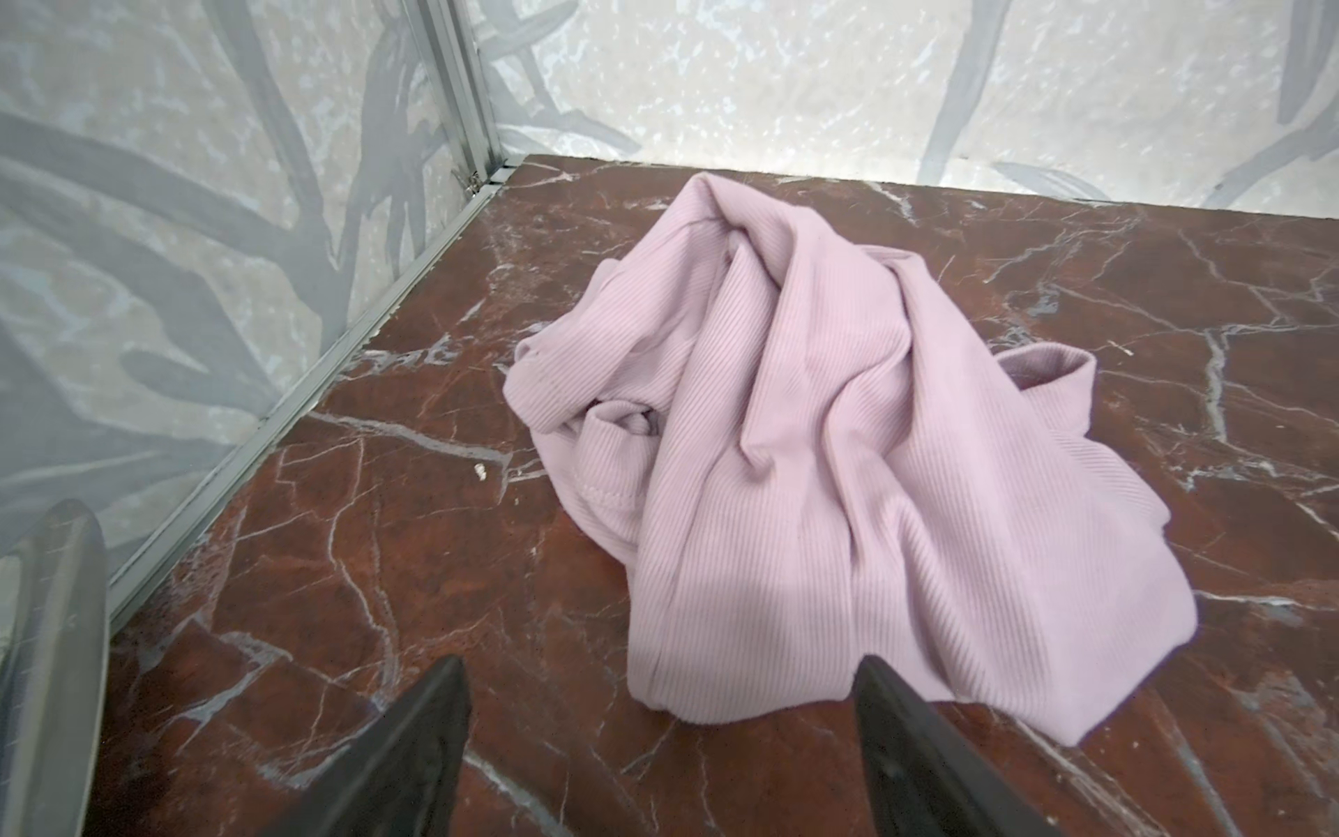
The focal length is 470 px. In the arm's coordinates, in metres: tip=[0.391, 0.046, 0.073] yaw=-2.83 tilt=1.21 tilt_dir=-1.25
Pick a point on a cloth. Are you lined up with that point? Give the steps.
Cloth: pixel (844, 486)
Going straight down, the gripper lands at: (668, 752)
Error right in the picture ≈ 0.056 m
Error up in the picture ≈ 0.056 m
Picture right, in the arm's axes = (cos(yaw), sin(yaw)) = (cos(-2.83), sin(-2.83)) = (-0.952, -0.307)
Picture up, in the arm's axes = (-sin(yaw), cos(yaw)) = (0.307, -0.952)
Move = error right * picture right + error up * picture up = 0.056 * (-0.952, -0.307) + 0.056 * (0.307, -0.952) = (-0.036, -0.071) m
Goal = tip + move = (0.391, 0.046) + (-0.036, -0.071) = (0.355, -0.025) m
Distance to move = sqrt((-0.036)^2 + (-0.071)^2) = 0.080 m
Lined up (within 0.02 m)? 0.080 >= 0.02, so no
